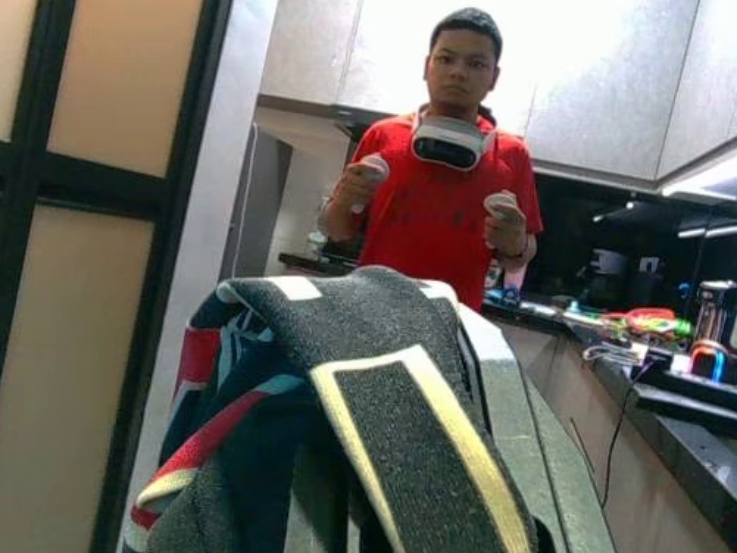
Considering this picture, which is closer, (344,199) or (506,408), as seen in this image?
(506,408)

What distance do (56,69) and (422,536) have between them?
98.5 centimetres

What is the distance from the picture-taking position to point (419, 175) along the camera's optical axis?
4.187ft

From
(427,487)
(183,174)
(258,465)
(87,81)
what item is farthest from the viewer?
(183,174)

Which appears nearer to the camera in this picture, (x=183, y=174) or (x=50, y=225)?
(x=50, y=225)

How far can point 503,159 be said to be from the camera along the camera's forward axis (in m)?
1.27

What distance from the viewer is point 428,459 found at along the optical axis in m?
0.07

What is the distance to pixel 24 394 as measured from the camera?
94.1 centimetres

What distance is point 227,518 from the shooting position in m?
0.09

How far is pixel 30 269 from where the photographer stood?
902mm

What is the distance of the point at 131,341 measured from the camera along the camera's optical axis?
3.760ft

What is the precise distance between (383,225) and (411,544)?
4.132 ft

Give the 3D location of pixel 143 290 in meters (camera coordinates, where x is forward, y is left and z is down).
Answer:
(1.146, 0.437, 0.026)

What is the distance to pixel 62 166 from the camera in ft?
3.00

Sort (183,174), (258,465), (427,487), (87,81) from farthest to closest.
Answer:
(183,174)
(87,81)
(258,465)
(427,487)

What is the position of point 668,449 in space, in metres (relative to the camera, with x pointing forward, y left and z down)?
(0.862, -0.424, 0.243)

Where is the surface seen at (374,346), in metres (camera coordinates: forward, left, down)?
(0.079, -0.001, 0.009)

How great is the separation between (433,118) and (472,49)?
16.1 centimetres

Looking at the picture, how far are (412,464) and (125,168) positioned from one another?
1.08 meters

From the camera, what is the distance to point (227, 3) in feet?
3.72

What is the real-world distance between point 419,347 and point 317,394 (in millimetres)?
16

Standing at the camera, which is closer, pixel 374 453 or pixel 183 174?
pixel 374 453

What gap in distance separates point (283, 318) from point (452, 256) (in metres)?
1.21
